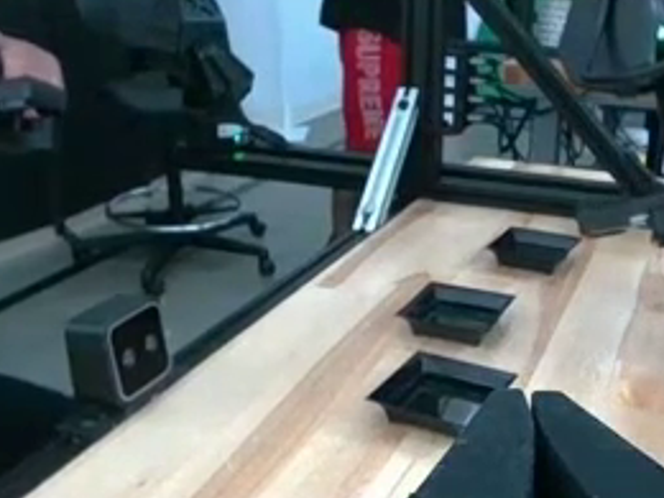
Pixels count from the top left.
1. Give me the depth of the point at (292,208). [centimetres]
398.4 cm
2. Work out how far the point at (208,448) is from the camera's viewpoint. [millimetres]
419 mm
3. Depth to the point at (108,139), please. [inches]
148.1 in
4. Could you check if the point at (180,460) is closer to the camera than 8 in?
no
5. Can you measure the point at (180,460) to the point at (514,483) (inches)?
13.9 in
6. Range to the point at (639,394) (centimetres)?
45.0 cm
